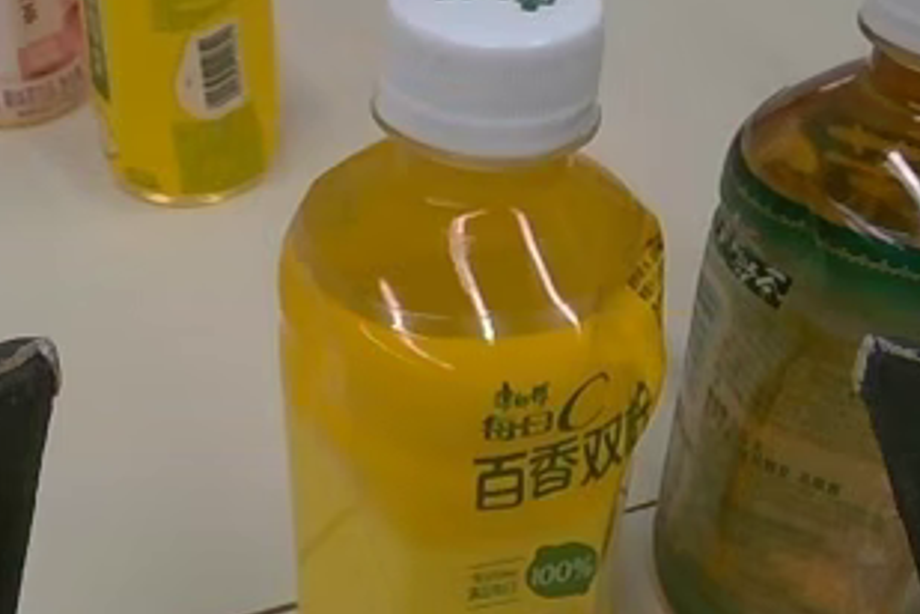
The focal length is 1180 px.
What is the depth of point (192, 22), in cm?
36.0
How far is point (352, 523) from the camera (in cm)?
18.7
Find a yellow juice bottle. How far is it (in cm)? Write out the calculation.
Location: (471, 442)
Endpoints: (284, 387), (662, 374)
Apparent size = √((662 − 284)² + (387 − 374)²) = 378 px
Physical size ≈ 5.8 cm
Distance = focal length × physical size / apparent size = 1180 × 5.8 / 378 = 18.1 cm
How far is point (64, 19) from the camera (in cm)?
43.2
